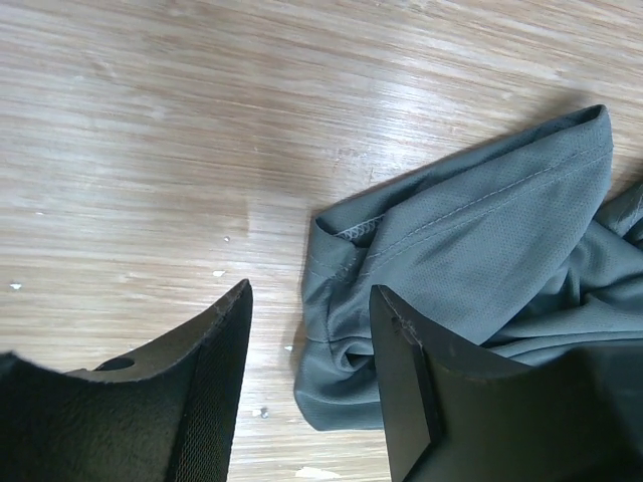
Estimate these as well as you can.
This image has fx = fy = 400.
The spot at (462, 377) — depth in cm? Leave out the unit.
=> 6.1
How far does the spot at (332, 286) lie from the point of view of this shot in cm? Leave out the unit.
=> 18.5
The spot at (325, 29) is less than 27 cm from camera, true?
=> yes
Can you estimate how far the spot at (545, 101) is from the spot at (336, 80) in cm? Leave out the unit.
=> 8.9
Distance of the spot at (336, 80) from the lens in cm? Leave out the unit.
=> 14.2
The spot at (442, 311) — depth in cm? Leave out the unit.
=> 18.9
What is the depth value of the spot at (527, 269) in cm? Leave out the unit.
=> 17.9
